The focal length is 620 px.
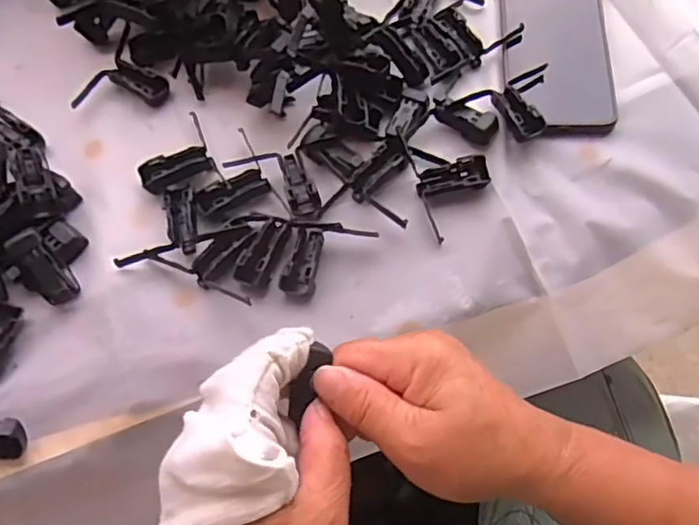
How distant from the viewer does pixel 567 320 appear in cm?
38.2

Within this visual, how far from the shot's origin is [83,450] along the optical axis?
0.37m

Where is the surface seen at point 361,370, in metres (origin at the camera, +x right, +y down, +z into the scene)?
(0.006, 0.049, 0.279)

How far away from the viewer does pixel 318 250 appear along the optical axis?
401 millimetres

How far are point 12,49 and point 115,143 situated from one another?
0.460 ft

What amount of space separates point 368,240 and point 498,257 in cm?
8.5

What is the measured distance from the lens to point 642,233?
1.298 feet

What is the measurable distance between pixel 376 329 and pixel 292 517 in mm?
160

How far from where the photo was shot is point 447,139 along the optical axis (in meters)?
0.44

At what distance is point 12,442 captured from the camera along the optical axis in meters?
0.36

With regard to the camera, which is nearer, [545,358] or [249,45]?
[545,358]

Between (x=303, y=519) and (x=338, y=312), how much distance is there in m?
0.17

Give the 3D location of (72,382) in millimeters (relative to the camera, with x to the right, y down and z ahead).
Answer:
(-158, 71, 374)

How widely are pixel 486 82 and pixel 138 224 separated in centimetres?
26.4

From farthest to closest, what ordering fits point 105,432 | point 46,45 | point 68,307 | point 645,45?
point 46,45 > point 645,45 > point 68,307 > point 105,432

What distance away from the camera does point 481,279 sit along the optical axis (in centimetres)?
38.9

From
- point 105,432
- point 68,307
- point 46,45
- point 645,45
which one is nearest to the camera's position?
point 105,432

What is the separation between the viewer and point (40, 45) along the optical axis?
520mm

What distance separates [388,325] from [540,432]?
137 mm

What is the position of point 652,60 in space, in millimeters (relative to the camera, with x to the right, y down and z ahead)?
(227, -150, 456)

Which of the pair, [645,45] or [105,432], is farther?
[645,45]

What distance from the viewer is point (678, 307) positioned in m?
0.39
